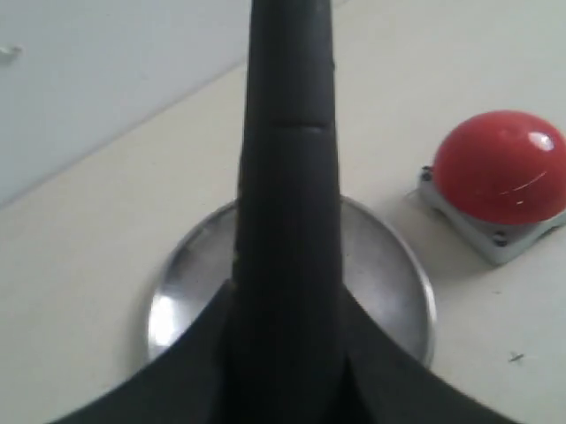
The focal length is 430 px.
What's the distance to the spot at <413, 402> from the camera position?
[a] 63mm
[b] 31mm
a
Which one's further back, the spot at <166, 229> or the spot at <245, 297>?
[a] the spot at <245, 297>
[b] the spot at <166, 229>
b
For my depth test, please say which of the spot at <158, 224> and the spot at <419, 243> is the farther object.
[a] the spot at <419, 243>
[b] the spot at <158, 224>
b
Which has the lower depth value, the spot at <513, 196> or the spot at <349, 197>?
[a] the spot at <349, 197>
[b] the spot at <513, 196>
b
